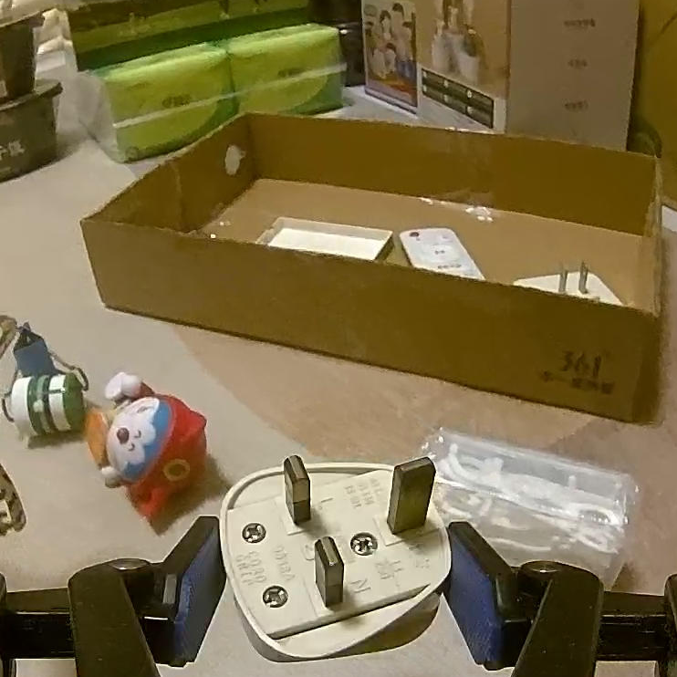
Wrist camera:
the white three-pin plug seen at (326, 562)_width - 43 mm
the green-striped tape roll seen at (48, 401) depth from viewpoint - 328 mm
sensor-to-white three-pin plug seen at (326, 562) distance - 118 mm
the green-striped tape roll seen at (48, 401)–the white three-pin plug seen at (326, 562) distance - 256 mm
